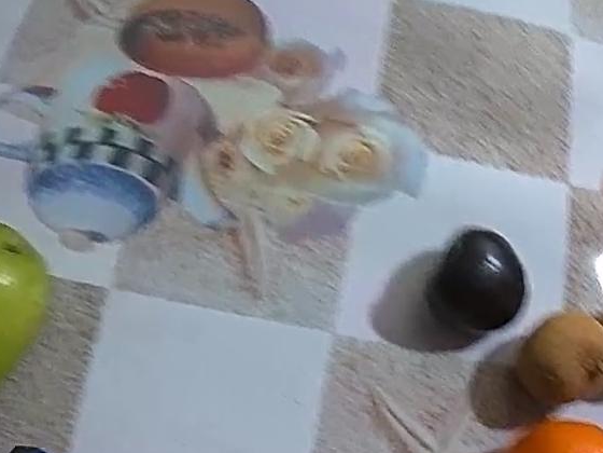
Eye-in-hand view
Query: Is the dark plum small enough across to fit between gripper fingers set to 1.7 inches?
Result: Yes.
Query: Without touching the camera, which way should the dark plum be moved sideways so that it's centred horizontally in the frame?
Result: left
